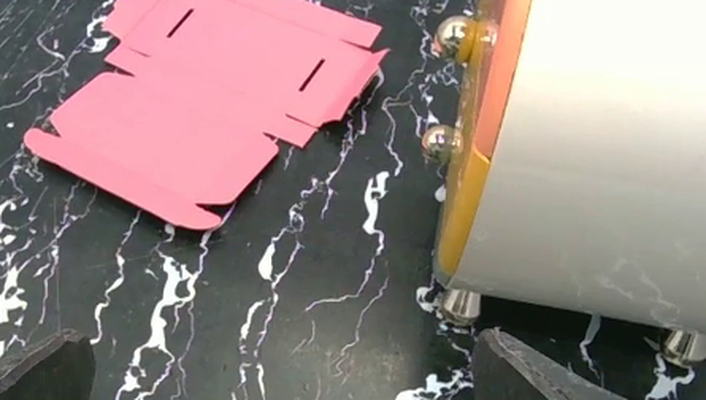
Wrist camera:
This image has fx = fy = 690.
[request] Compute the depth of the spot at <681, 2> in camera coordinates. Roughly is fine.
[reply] 22 cm
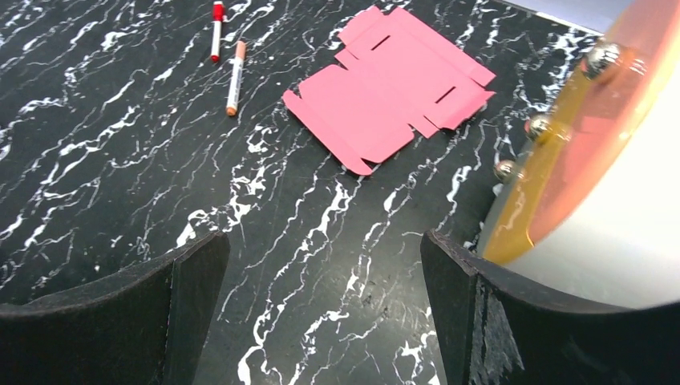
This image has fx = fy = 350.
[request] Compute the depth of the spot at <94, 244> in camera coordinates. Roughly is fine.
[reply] 40 cm
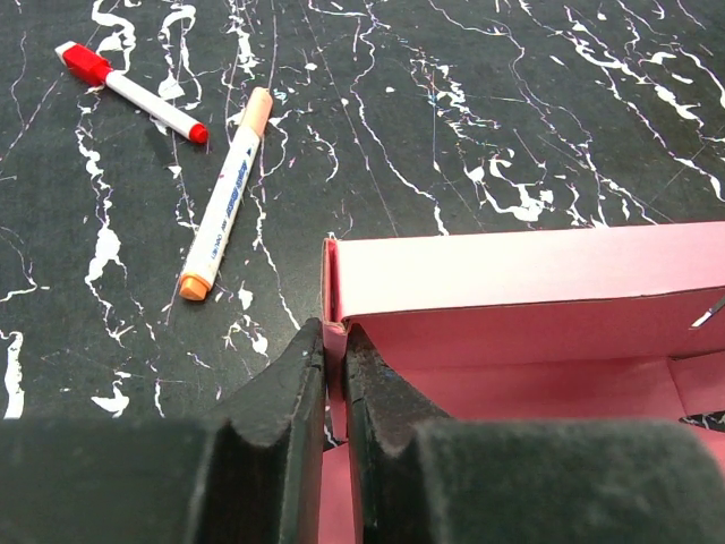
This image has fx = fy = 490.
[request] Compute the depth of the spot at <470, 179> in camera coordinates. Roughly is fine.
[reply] 24 cm
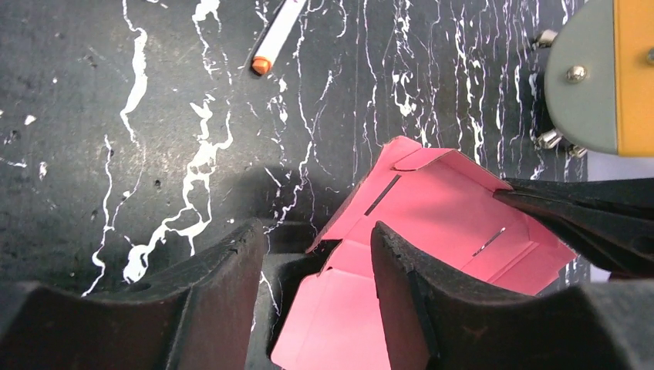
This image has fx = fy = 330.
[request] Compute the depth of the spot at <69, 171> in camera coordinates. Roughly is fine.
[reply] 16 cm
